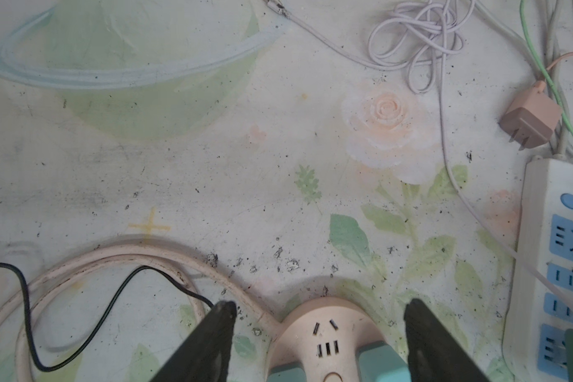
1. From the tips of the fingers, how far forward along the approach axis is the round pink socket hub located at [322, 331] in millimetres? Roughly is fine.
73
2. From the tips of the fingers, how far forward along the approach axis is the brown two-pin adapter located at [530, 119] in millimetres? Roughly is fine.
205
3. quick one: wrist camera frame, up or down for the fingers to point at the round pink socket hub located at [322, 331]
down
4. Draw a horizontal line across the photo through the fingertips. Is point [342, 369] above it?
no
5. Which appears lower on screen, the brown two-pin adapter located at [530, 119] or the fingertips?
the fingertips
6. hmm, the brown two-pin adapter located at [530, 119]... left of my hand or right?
right
